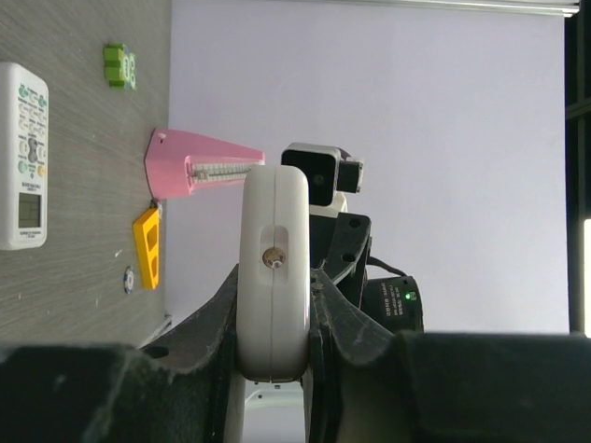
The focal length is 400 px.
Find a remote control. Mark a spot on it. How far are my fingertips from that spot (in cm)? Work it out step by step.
Where the fingertips would meet: pixel (279, 270), depth ~ 14.9 cm
Remote control: pixel (21, 163), depth ~ 28.5 cm
Ahead = object depth - fingertip depth = 28.5 - 14.9 = 13.6 cm
Right of the fingertips ~ -18.7 cm
Down from the fingertips ~ -5.9 cm
Distance = sqrt(ahead**2 + right**2 + down**2) = sqrt(13.6**2 + (-18.7)**2 + (-5.9)**2) = 23.9 cm
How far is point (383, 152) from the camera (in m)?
0.91
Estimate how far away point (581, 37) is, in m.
2.47
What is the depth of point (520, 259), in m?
0.93
